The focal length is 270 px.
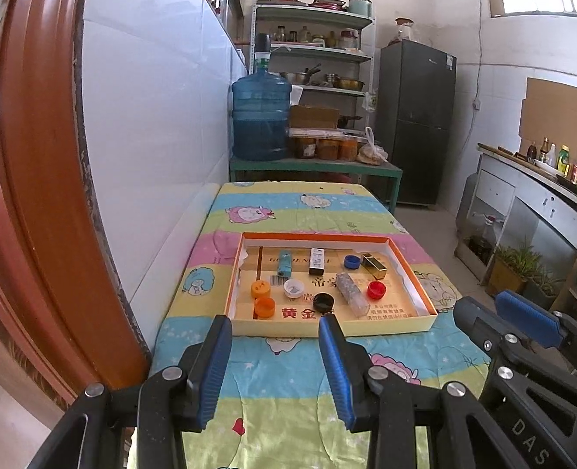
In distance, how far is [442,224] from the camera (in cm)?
201.4

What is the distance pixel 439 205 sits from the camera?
2358 millimetres

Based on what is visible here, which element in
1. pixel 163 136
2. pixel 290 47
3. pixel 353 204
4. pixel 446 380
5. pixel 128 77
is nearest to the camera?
pixel 128 77

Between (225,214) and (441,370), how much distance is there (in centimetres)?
57.5

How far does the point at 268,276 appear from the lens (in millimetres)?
438

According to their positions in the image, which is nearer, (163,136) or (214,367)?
(214,367)

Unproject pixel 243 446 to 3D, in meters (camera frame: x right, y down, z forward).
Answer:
(-0.042, 0.206, 0.198)

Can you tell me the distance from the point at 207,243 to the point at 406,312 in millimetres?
399

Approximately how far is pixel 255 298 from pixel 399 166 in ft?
6.838

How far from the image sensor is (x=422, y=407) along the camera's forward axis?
2.45 inches

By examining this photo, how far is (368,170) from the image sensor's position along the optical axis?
3.910ft

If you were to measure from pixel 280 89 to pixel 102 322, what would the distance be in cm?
110.6

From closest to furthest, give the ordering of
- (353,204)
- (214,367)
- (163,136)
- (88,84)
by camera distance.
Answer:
(214,367) → (88,84) → (163,136) → (353,204)

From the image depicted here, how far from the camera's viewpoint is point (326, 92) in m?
2.123

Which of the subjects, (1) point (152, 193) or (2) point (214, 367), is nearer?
(2) point (214, 367)

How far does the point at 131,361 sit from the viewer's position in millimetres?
245

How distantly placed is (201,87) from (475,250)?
169.3 centimetres

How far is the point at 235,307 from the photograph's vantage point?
1.225ft

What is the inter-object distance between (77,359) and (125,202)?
0.174 m

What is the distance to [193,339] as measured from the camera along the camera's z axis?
0.317 metres

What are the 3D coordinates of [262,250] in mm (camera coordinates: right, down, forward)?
(-51, 31, 514)

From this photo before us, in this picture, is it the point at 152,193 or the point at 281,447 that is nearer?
the point at 281,447

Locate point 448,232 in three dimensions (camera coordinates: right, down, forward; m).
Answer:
(1.298, -0.039, 1.901)
